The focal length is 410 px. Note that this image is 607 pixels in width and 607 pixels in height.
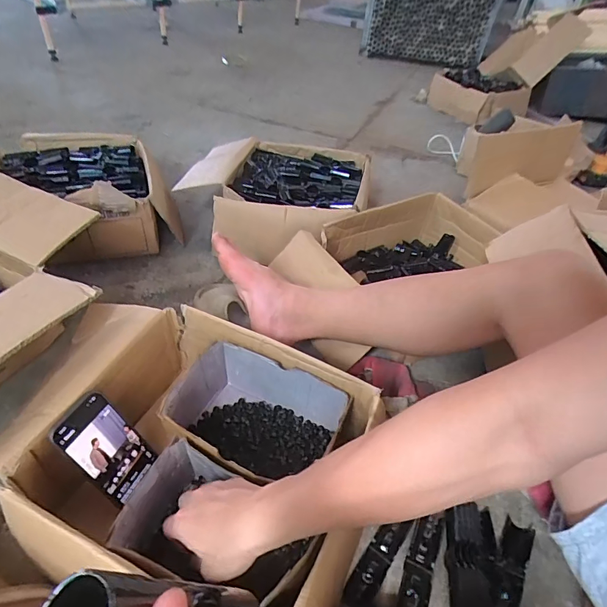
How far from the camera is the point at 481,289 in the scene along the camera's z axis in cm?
52.2

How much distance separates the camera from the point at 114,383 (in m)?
0.527

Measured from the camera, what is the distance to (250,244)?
0.905 metres

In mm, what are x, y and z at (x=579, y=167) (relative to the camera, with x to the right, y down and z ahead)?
(846, -419, 1253)

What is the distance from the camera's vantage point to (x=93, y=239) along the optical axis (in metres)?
0.832

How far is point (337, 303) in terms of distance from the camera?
62.2 cm

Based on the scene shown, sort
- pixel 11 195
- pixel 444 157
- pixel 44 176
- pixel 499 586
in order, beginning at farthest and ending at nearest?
pixel 444 157 > pixel 44 176 > pixel 11 195 > pixel 499 586

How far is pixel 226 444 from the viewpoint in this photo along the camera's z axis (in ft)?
1.825

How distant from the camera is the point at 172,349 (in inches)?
24.26

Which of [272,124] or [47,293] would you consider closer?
[47,293]

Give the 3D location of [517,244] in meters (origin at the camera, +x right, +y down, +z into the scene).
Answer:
(0.358, -0.099, 0.683)

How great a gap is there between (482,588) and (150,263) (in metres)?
0.802

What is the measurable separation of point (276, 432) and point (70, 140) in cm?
92.6

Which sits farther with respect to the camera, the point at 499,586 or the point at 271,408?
the point at 271,408

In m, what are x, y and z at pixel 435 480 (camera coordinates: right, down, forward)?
(0.098, 0.133, 0.305)

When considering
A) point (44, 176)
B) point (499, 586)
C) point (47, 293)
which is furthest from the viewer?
point (44, 176)

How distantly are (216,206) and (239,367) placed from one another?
0.403 metres

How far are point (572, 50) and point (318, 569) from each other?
86.07 inches

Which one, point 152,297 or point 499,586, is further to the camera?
point 152,297

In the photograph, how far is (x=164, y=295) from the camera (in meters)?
0.813

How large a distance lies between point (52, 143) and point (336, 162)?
2.329ft

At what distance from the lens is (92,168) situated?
3.120 ft

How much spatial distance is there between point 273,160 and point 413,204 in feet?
1.271
